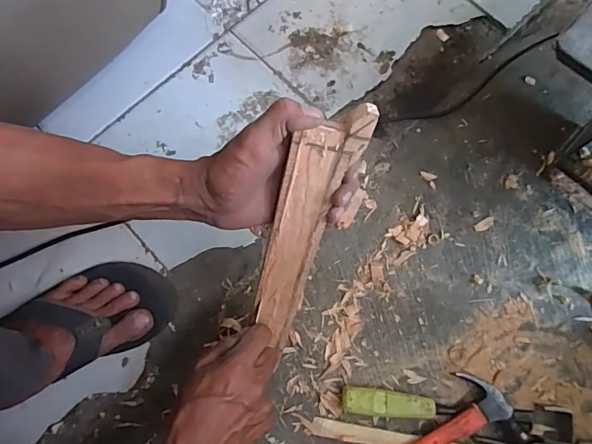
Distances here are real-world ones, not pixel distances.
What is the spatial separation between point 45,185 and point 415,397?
1.451ft

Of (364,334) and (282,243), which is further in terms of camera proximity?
(364,334)

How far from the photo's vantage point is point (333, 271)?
0.576m

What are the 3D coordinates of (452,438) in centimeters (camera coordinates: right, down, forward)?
(17.8, 24.5, 49.6)

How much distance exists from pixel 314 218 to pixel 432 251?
25.7 centimetres

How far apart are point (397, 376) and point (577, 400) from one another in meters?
0.216

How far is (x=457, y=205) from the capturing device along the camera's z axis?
1.938 feet

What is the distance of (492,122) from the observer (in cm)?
62.1

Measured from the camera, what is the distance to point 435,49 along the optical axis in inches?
25.75

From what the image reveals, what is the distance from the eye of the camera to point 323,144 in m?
0.339

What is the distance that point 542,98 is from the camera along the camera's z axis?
62.8 centimetres

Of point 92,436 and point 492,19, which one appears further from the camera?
point 492,19

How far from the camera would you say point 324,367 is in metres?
0.543

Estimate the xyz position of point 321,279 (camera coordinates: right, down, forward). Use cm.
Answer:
(3.4, 7.5, 57.4)

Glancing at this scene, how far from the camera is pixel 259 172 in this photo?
334 millimetres

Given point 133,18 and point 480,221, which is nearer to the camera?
point 133,18

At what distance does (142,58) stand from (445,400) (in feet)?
2.024

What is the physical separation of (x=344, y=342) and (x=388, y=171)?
240 mm

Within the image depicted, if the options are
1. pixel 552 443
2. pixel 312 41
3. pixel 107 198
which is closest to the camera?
pixel 107 198

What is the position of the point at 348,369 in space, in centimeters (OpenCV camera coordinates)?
(6.5, 18.1, 54.0)

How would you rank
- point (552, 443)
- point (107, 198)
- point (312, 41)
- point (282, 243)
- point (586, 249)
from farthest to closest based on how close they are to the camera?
point (312, 41) → point (586, 249) → point (552, 443) → point (282, 243) → point (107, 198)

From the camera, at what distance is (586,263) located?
0.562 m

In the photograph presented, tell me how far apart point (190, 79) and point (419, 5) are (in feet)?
1.190
